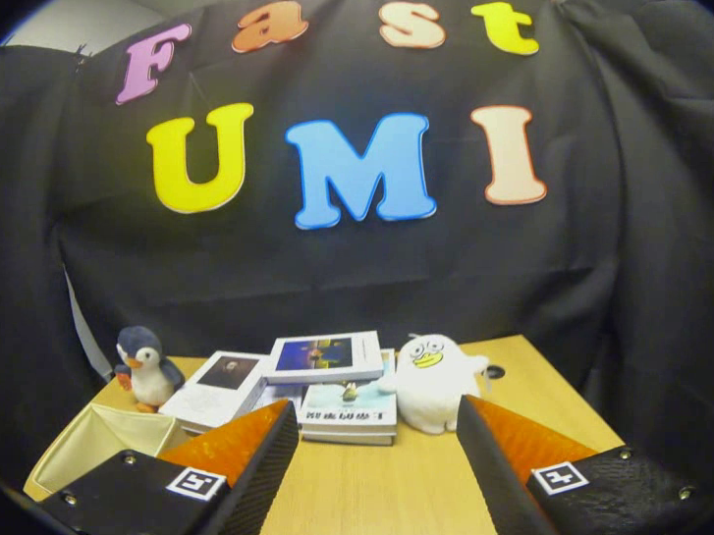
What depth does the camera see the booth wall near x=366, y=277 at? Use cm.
The depth is 88.8 centimeters.
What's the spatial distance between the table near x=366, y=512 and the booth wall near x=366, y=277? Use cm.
Looks like 66.9 centimeters.
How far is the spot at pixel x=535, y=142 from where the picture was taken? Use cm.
74.2 centimeters or so.
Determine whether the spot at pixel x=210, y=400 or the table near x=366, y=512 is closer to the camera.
That's the table near x=366, y=512.
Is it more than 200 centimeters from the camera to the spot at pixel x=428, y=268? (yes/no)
No.
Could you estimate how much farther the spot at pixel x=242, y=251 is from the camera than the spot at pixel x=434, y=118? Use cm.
Something like 12.0 centimeters.
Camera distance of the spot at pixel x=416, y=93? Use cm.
74.3 centimeters or so.
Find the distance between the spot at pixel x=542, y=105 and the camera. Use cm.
Estimated at 70.9 centimeters.
